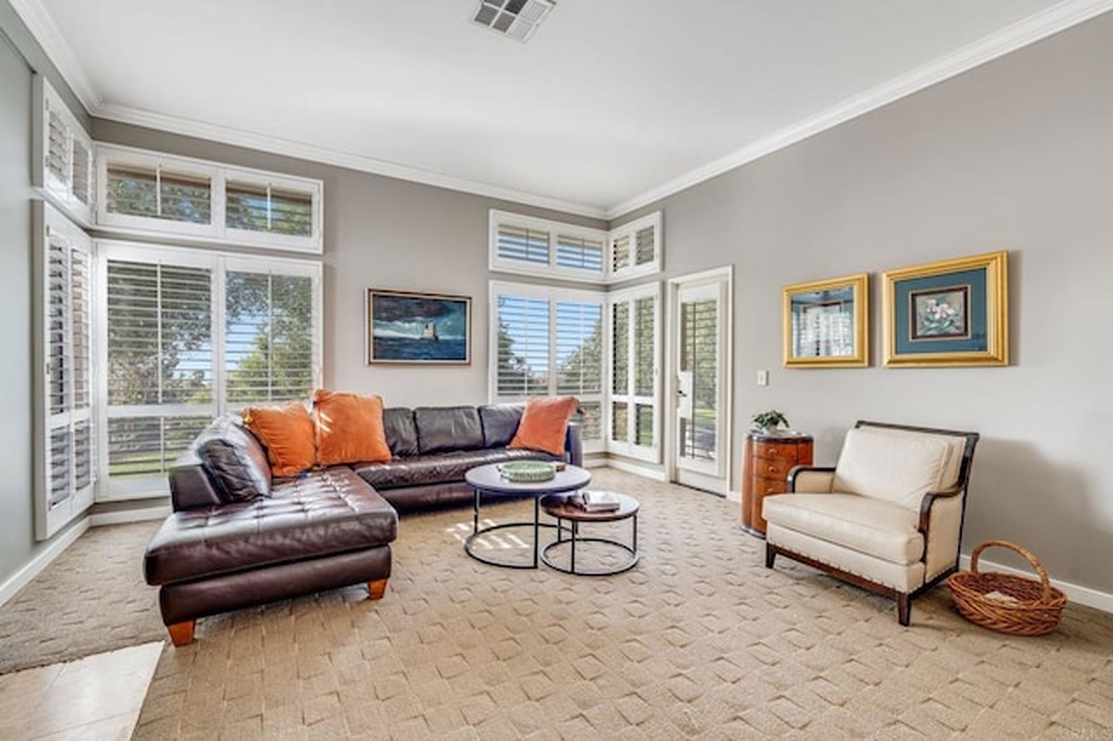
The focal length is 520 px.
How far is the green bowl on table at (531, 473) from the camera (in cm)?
344.3
